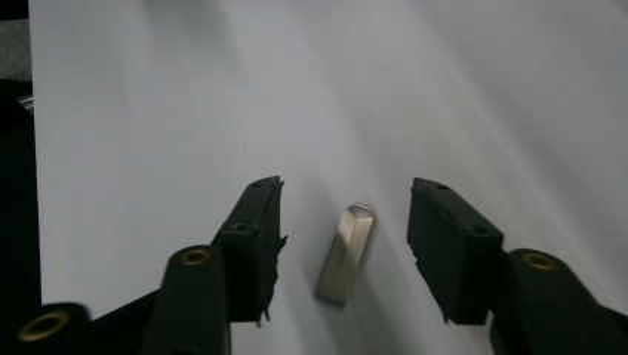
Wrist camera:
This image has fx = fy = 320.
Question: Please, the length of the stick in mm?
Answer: 39 millimeters.

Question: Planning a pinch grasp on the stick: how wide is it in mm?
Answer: 12 millimeters.

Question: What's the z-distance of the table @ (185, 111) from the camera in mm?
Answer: 158 millimeters.

